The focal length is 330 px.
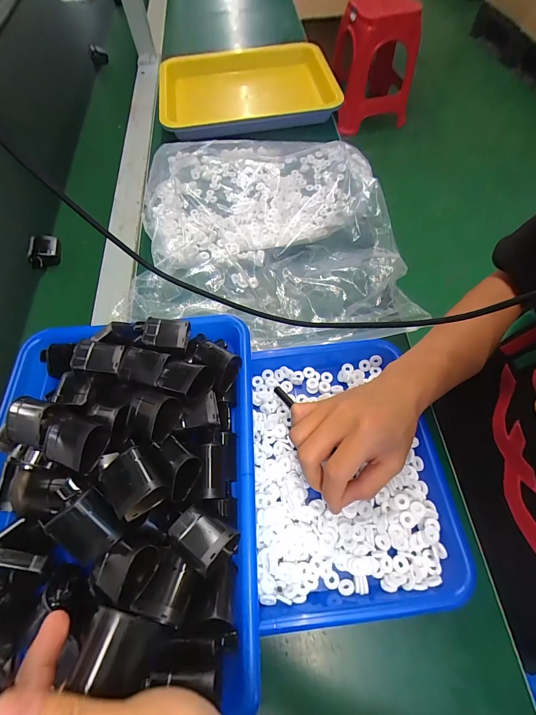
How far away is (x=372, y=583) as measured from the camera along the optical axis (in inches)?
11.26

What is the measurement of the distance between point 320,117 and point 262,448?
61.3cm

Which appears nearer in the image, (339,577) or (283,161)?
(339,577)

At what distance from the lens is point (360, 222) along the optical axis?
0.45 metres

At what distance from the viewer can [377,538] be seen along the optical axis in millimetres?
295

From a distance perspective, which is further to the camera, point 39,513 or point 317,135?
point 317,135

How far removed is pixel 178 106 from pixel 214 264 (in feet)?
2.15

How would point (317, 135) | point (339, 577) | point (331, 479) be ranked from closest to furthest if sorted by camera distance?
1. point (331, 479)
2. point (339, 577)
3. point (317, 135)

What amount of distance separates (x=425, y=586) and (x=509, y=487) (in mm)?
125

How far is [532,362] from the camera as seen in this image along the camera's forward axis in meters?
0.30

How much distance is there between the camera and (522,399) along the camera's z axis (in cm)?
30.4

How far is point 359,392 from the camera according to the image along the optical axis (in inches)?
11.75

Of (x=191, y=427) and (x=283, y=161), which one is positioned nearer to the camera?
(x=191, y=427)

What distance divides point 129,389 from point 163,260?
0.575 feet

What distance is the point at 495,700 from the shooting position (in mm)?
253

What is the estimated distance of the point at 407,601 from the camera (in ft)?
0.87

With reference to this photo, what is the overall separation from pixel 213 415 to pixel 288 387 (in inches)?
4.37

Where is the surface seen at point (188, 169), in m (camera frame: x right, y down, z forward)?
(-0.134, -0.315, 0.552)

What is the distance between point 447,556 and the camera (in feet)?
0.93

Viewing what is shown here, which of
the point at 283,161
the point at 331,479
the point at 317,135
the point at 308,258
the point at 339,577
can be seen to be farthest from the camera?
the point at 317,135

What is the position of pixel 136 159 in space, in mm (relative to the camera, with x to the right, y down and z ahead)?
(-237, -357, 595)

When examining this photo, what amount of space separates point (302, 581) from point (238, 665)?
0.256 ft

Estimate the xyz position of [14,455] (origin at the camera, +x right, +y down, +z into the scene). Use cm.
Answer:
(-21.8, 8.5, 28.4)
